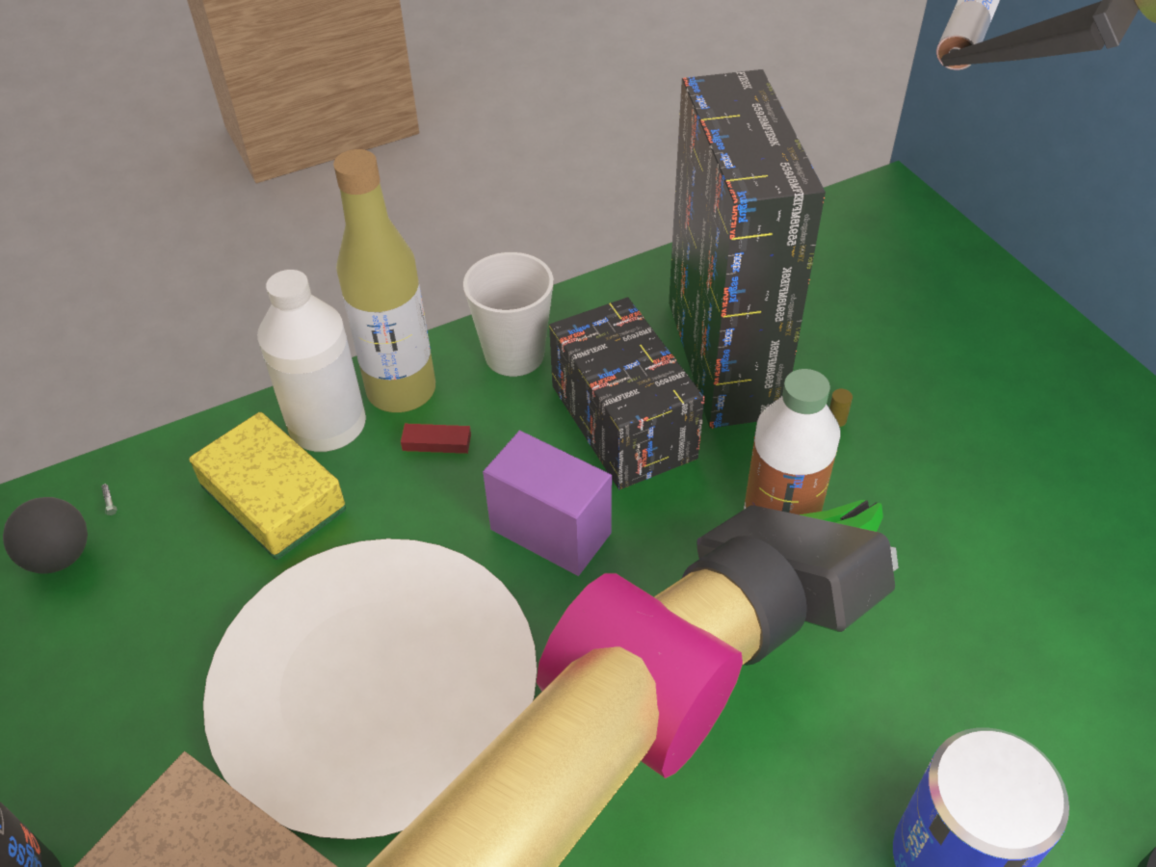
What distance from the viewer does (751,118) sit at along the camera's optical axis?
0.81 m

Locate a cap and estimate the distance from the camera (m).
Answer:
[841,406], 0.901 m

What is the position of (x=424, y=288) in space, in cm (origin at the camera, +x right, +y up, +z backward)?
(-27.5, 25.9, -199.4)

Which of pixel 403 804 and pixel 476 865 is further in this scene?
pixel 403 804

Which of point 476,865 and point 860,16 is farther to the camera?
point 860,16

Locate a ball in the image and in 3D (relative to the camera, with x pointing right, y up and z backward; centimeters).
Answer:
(44, 535), at (-38.4, -7.3, -80.3)

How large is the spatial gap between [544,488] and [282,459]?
0.22m

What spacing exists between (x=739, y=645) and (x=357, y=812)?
267 mm

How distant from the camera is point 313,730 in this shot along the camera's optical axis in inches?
29.50

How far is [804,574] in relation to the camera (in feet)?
2.18

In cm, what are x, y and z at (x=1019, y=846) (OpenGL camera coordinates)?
(23.2, -21.6, -58.5)

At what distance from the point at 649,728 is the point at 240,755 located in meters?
0.31

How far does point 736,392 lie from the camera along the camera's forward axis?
2.929 feet

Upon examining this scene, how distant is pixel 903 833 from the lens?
66.5 centimetres

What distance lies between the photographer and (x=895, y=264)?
1050 mm

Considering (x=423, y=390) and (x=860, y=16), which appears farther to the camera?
(x=860, y=16)

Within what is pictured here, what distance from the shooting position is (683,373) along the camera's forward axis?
2.821 ft

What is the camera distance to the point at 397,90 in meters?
2.21

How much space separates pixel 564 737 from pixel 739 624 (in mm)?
152
